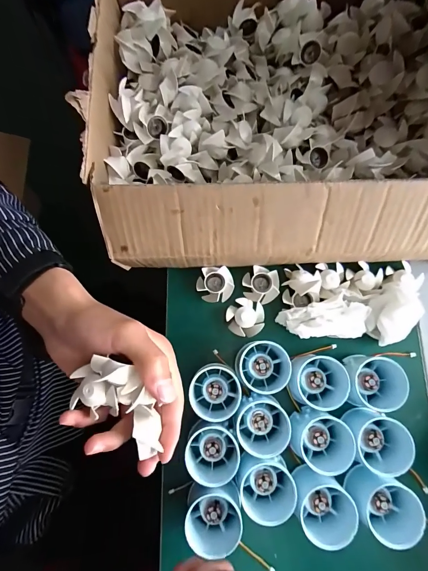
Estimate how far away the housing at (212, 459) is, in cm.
31.0
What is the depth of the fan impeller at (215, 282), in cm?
36.9
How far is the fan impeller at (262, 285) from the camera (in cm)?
36.5
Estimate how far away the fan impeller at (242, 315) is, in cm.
35.5
